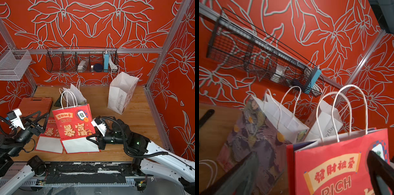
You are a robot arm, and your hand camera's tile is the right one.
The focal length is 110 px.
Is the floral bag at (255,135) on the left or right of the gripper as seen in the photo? Looks like left.
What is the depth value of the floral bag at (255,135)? Roughly 32.8 centimetres from the viewpoint.
